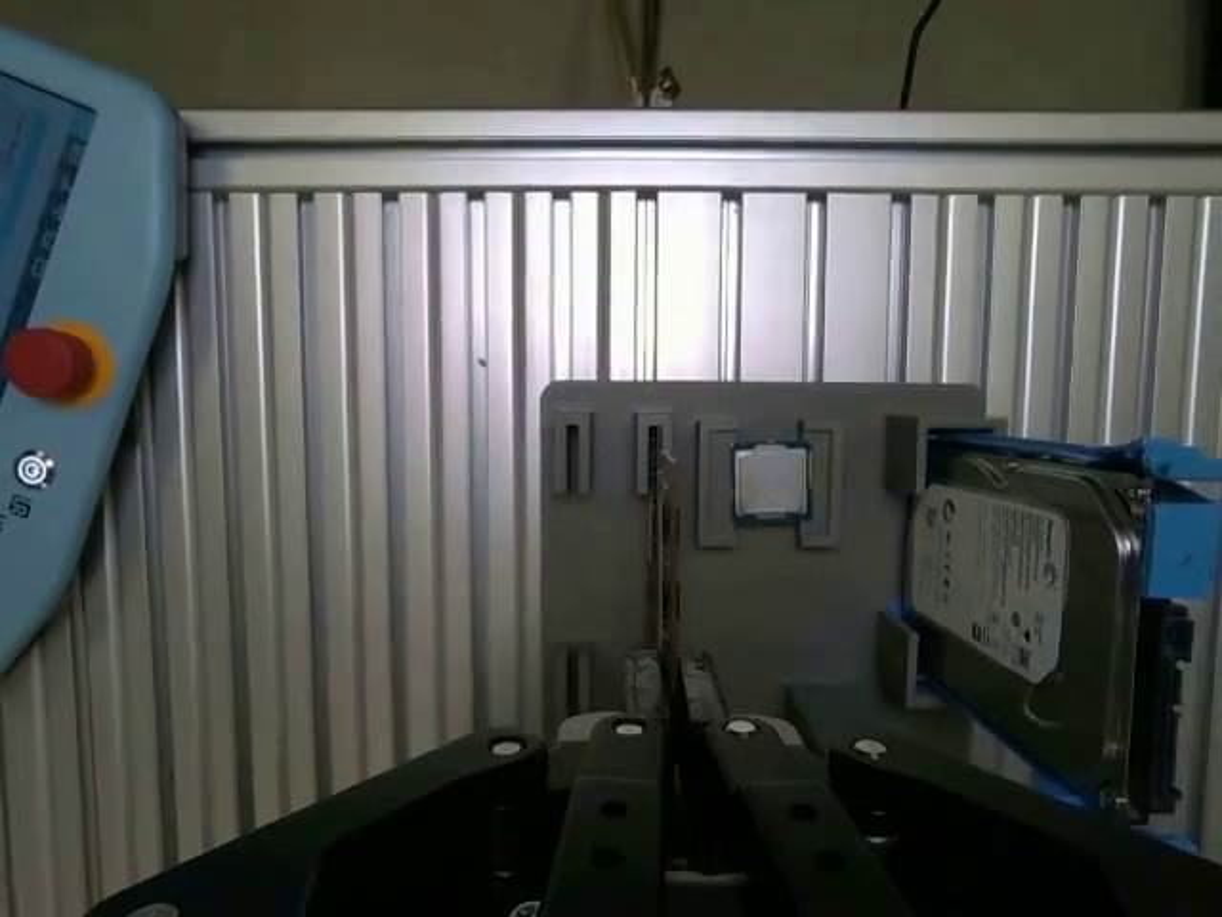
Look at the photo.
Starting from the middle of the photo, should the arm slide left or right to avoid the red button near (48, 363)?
Right.
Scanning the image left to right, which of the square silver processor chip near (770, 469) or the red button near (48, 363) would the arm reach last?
The square silver processor chip.
